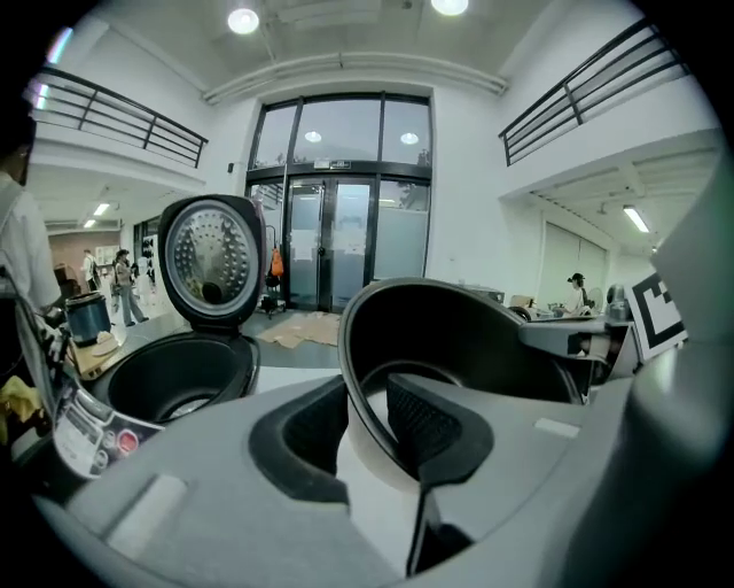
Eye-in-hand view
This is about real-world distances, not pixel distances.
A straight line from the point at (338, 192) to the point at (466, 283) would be 261 cm long.
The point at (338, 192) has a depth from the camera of 268 cm.
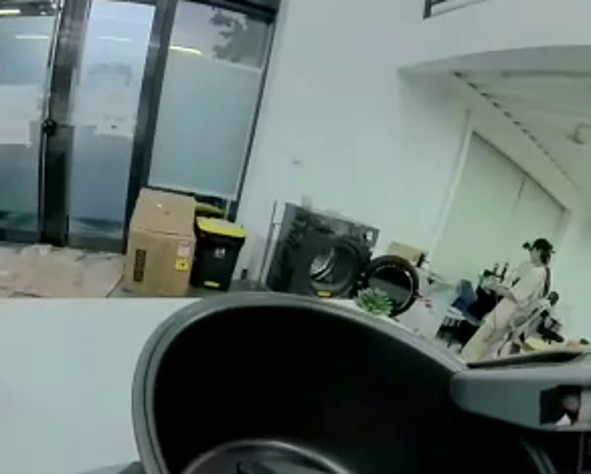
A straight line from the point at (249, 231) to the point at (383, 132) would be 161 cm long.
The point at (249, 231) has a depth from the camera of 283 cm.
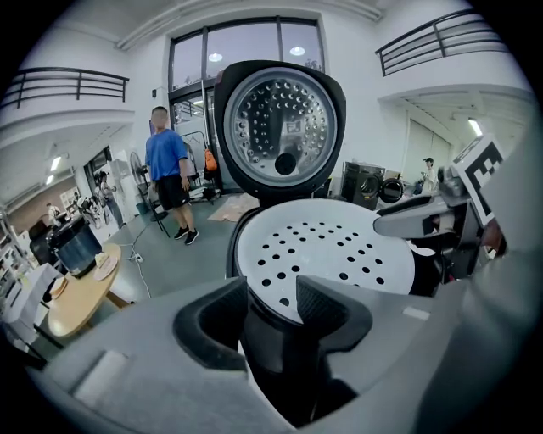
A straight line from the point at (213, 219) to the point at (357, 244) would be 217 cm long.
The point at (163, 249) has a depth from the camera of 143 cm.
